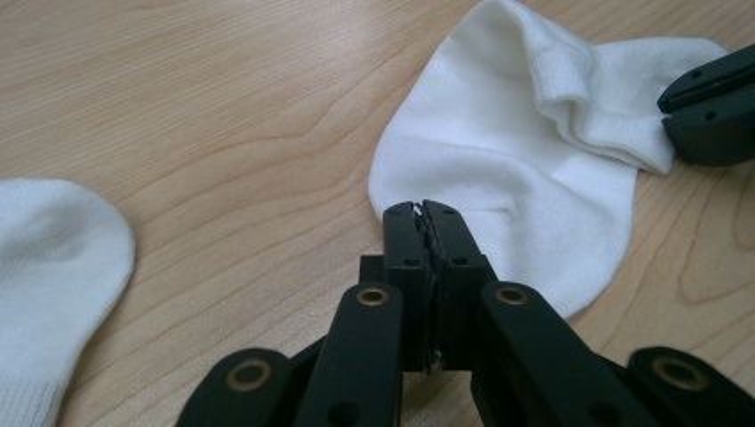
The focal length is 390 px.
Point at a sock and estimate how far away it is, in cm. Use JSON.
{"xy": [66, 242], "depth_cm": 10.6}
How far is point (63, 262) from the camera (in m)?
0.11
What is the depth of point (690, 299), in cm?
10.5
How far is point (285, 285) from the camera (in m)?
0.11
